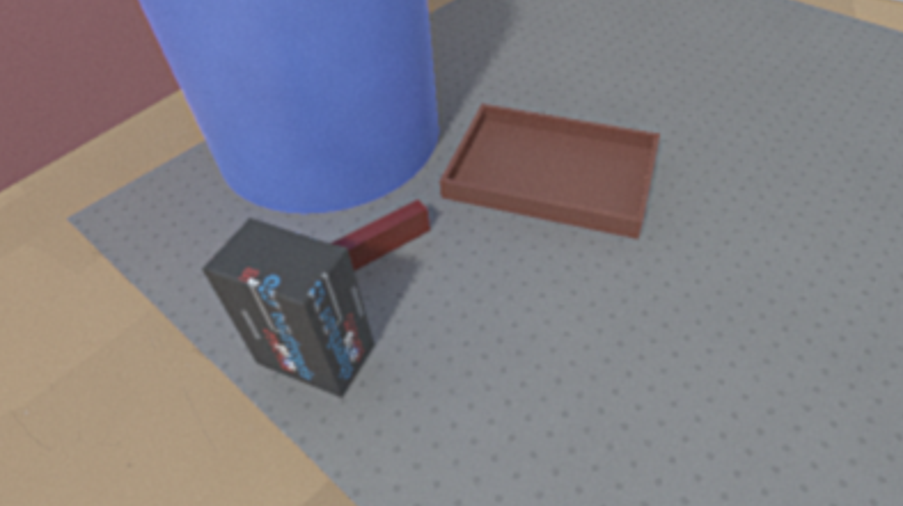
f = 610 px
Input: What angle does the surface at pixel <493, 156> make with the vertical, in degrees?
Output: 90°
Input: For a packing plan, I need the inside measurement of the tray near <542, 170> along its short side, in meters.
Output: 0.061 meters
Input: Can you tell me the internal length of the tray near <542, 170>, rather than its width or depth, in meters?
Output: 0.093 meters
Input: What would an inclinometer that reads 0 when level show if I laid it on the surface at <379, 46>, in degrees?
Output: 89°
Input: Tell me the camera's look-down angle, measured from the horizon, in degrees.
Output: 49°
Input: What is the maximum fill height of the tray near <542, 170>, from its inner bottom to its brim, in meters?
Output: 0.009 meters
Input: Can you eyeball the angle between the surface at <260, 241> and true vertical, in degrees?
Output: 90°
